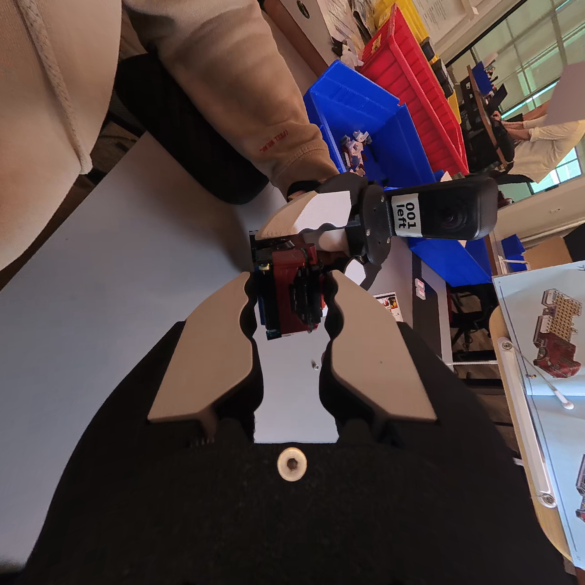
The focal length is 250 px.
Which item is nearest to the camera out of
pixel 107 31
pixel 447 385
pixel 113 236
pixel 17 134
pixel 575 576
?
pixel 447 385

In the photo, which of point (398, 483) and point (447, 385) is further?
point (447, 385)

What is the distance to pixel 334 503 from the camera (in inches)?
1.75

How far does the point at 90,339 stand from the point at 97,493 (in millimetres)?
184

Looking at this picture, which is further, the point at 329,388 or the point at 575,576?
the point at 575,576

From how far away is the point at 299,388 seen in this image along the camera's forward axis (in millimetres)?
304

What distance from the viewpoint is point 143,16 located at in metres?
0.232

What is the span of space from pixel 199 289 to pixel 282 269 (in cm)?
16.1

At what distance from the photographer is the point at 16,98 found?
0.130 meters

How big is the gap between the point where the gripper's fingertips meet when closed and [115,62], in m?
0.209

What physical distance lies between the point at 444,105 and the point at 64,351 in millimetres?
1107

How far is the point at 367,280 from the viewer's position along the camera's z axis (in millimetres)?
229

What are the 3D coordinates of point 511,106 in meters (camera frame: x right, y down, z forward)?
(4.079, -3.477, 4.580)

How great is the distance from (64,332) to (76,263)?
0.179 ft

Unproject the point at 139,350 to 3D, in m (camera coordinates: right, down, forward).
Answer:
(-0.130, 0.049, 0.209)

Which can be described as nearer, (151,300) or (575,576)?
(151,300)

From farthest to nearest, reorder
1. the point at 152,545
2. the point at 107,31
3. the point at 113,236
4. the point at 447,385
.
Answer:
the point at 113,236 > the point at 107,31 > the point at 447,385 > the point at 152,545

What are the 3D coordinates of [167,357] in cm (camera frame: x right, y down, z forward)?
(-4.0, 2.1, 7.8)

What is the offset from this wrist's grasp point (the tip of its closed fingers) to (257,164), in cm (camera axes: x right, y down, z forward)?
(-4.2, -14.7, 15.3)

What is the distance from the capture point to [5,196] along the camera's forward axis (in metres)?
0.141

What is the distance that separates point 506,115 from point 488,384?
5.645 m

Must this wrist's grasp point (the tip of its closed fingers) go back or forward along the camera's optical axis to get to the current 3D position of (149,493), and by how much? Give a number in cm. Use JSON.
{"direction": "back", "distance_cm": 9.9}

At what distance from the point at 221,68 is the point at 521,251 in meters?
2.458

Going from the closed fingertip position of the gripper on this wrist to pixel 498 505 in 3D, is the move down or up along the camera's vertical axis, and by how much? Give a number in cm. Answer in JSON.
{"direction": "down", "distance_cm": 4.9}

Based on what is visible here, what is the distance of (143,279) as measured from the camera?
22.4 centimetres

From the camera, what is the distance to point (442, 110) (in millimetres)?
802

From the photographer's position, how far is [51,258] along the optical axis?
0.188m
